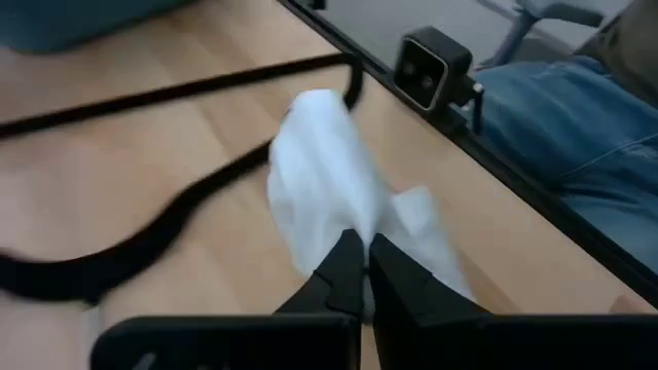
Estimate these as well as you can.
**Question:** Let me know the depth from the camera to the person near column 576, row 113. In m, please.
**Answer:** 0.452 metres

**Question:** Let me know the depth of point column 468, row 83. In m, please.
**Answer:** 0.234 metres

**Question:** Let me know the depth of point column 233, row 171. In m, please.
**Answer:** 0.235 metres

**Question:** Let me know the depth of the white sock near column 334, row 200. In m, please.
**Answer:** 0.124 metres

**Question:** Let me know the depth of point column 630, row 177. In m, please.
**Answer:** 0.415 metres

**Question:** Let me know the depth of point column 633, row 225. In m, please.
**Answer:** 0.386 metres

